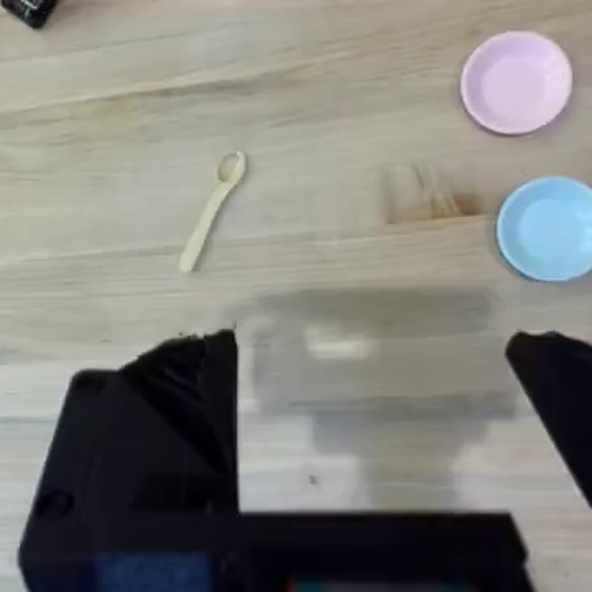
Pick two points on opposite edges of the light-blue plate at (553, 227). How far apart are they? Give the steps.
Actual span: about 7.9 cm
Opposite edges: (553, 176), (553, 282)
Span in pixels = 282 - 176 = 106 px
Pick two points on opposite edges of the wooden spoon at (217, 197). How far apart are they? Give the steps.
Actual span: about 11.2 cm
Opposite edges: (181, 271), (240, 152)
Span in pixels = sqrt((240 - 181)^2 + (271 - 152)^2) = 133 px
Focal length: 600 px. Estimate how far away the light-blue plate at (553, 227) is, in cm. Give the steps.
Depth = focal length * actual span / span in pixels = 600 * 7.9 / 106 = 44.7 cm
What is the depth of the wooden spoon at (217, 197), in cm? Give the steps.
Depth = focal length * actual span / span in pixels = 600 * 11.2 / 133 = 50.5 cm
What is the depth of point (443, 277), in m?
0.47
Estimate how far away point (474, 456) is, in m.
0.46
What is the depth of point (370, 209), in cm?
48.1
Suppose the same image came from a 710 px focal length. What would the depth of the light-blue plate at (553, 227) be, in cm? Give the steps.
Depth = focal length * actual span / span in pixels = 710 * 7.9 / 106 = 52.9 cm
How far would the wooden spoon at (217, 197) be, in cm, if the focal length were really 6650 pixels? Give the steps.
Depth = focal length * actual span / span in pixels = 6650 * 11.2 / 133 = 560.0 cm
